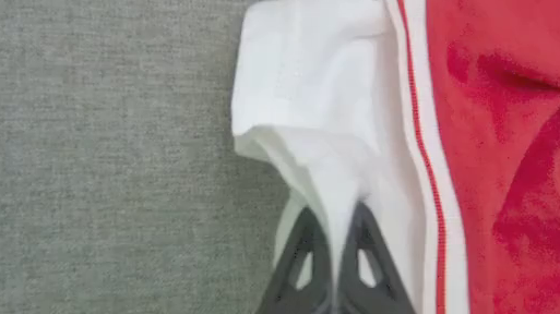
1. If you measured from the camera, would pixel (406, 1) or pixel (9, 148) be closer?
pixel (9, 148)
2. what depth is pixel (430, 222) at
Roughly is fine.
~159 millimetres
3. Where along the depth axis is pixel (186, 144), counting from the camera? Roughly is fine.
~163 millimetres
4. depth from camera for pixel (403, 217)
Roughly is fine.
~160 millimetres
